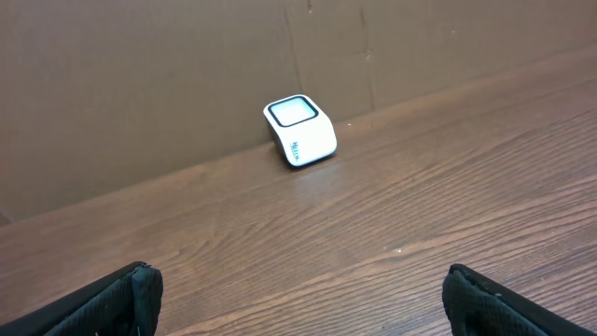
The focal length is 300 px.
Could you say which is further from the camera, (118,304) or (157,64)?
(157,64)

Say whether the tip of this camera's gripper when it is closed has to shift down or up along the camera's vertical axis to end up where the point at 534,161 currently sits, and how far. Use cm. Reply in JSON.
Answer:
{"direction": "up", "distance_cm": 4.3}

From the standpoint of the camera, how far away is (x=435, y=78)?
0.672 m

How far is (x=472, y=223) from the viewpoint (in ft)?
1.062

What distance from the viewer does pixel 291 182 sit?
48.0 centimetres

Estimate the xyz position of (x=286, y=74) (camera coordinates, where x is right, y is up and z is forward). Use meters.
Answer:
(-0.025, 0.186, 0.595)

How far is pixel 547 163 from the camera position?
0.381 meters

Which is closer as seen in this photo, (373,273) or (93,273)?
(373,273)

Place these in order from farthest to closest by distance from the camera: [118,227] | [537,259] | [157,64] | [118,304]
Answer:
1. [157,64]
2. [118,227]
3. [537,259]
4. [118,304]

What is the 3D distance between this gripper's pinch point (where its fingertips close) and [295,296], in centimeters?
22.0

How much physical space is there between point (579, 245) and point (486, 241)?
7.4 cm

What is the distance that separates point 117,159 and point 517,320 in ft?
2.228

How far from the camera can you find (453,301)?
8.9 centimetres

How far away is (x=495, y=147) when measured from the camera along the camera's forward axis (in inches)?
17.23

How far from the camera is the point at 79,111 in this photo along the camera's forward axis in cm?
55.0

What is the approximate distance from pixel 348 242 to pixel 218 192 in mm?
255

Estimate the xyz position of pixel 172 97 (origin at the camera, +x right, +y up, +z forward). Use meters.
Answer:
(-0.241, 0.135, 0.570)

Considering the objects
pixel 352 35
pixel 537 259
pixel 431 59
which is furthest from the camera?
pixel 431 59

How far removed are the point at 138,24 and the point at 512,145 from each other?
2.033 feet

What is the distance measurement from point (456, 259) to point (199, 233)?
12.51 inches

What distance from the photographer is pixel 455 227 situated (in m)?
0.325

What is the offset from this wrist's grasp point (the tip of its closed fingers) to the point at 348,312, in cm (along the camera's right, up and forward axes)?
(4.5, -9.4, 17.4)

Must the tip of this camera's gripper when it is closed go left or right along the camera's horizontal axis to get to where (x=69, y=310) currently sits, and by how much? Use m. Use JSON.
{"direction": "left", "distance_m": 0.048}

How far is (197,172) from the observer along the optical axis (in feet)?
1.951

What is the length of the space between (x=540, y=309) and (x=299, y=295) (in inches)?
10.04

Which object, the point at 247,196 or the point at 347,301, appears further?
the point at 247,196

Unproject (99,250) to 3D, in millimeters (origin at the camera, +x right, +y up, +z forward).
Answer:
(-292, -119, 439)
